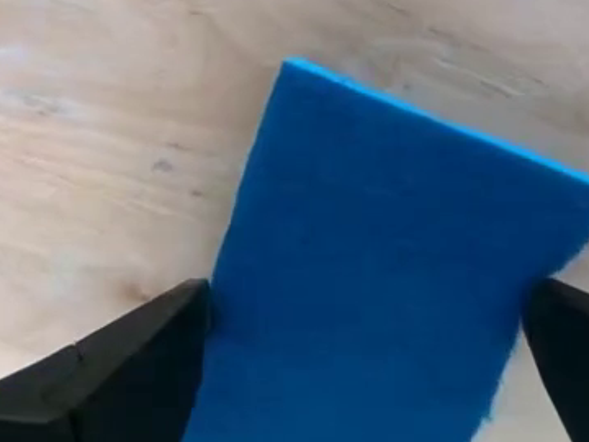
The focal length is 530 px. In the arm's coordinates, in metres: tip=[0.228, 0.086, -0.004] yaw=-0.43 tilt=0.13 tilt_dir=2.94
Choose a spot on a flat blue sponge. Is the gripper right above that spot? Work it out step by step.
Flat blue sponge: pixel (390, 303)
Going straight down, the gripper lands at: (362, 296)
Gap right in the image: about 0.005 m
Gap up in the image: about 0.000 m
Image right, in the arm's axes = (cos(yaw), sin(yaw)) = (cos(-0.43), sin(-0.43)) = (0.909, -0.417)
Image up, in the arm's axes = (-sin(yaw), cos(yaw)) = (0.417, 0.909)
Move = gap right * image right + gap up * image up = 0.005 * (0.909, -0.417) + 0.000 * (0.417, 0.909) = (0.005, -0.002) m
Goal = tip + move = (0.228, 0.086) + (0.005, -0.002) = (0.233, 0.084) m
Distance to move = sqrt(0.005^2 + (-0.002)^2) = 0.005 m
Lined up (within 0.02 m)? 0.005 < 0.02, so yes
